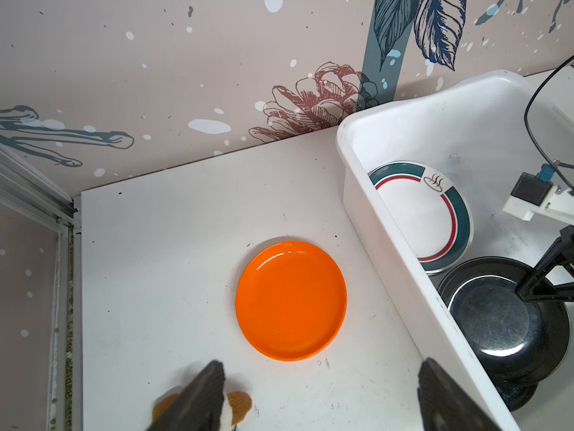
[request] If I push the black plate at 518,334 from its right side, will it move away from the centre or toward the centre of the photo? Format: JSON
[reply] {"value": "toward the centre"}
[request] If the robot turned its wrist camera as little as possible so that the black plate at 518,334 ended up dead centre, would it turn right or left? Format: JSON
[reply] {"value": "right"}
